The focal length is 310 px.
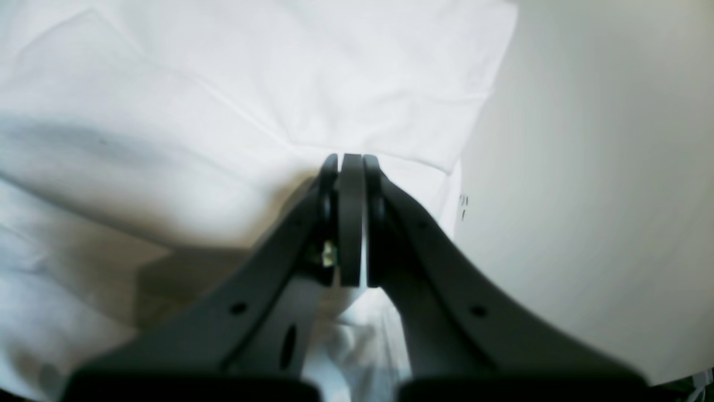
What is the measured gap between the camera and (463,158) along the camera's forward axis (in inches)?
7.18

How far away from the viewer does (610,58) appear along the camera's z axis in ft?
0.711

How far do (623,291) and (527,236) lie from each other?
0.371ft

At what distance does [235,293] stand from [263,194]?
0.090 metres

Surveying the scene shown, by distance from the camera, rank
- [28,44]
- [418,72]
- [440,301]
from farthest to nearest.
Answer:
[418,72] > [28,44] > [440,301]

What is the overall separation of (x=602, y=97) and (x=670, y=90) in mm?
82

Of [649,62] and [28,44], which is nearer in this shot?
[28,44]

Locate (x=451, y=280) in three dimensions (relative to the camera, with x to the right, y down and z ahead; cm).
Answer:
(2.0, 1.7, 6.5)

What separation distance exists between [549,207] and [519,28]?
117mm

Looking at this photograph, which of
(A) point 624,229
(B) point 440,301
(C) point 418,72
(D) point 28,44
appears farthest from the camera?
(A) point 624,229

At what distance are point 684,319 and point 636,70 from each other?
0.739 ft

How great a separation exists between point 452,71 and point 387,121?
5.0cm

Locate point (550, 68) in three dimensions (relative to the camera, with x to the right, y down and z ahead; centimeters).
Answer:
(12.6, -8.7, 19.9)

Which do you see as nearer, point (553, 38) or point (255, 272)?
point (255, 272)

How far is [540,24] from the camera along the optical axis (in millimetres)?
195

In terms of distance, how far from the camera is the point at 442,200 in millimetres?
180

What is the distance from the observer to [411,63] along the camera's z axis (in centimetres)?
16.8

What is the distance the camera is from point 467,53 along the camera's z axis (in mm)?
178

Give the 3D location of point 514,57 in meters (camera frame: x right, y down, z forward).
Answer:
(0.097, -0.090, 0.190)

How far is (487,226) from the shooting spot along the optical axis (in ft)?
0.629

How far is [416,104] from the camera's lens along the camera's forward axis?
6.69 inches

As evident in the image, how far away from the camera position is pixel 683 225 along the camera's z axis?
0.258 m
